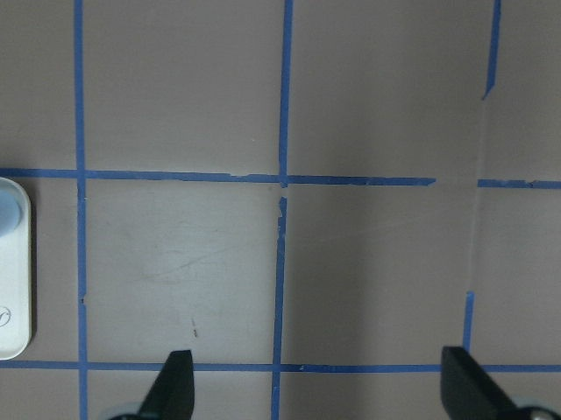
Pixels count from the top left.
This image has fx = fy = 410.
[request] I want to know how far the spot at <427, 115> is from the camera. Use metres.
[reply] 0.49 metres
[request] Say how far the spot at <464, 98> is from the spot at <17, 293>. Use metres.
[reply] 0.58 metres
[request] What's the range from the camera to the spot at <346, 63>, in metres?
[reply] 0.47 metres
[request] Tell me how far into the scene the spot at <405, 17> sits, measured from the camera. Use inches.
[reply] 19 inches
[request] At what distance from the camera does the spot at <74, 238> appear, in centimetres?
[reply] 47 centimetres
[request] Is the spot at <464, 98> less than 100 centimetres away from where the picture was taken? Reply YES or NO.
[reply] YES
